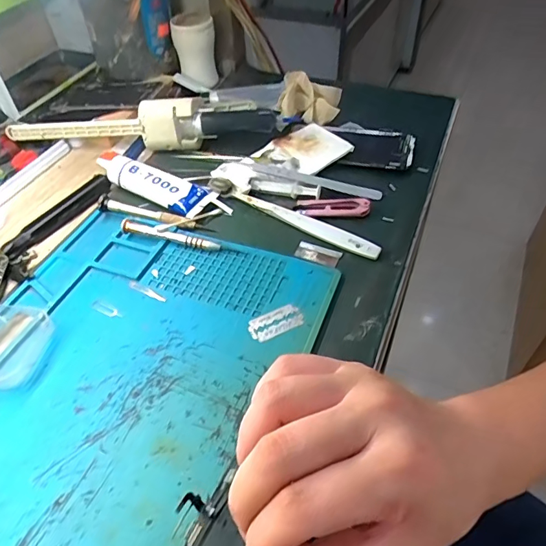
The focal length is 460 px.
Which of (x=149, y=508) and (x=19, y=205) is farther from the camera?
(x=19, y=205)

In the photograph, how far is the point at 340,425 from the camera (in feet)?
0.606

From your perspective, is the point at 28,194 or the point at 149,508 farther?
the point at 28,194

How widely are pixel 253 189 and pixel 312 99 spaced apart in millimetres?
154

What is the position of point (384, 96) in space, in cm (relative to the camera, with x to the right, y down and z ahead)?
(14.7, -23.3, 60.7)

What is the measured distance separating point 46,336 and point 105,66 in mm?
416

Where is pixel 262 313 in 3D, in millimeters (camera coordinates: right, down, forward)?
(-8, 32, 359)

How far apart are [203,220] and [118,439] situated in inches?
8.28

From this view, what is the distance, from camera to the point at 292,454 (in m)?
0.179

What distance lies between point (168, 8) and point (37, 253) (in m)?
0.377

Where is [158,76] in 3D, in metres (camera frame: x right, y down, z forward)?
(-0.152, -0.261, 0.612)

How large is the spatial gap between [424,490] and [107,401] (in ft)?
0.724

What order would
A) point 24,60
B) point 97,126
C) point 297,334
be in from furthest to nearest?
point 24,60, point 97,126, point 297,334

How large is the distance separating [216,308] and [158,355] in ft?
0.193

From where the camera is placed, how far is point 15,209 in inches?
18.58

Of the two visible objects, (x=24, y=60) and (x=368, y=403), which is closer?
(x=368, y=403)

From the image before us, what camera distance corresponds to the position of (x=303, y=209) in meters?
0.432

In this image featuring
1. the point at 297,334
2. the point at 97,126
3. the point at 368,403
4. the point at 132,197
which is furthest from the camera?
the point at 97,126

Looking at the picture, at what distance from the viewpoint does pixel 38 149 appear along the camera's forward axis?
540 mm

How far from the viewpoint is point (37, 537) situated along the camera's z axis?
260mm

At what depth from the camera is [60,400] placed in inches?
12.43

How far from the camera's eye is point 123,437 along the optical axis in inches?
11.69

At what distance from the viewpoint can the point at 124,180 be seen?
0.461 meters
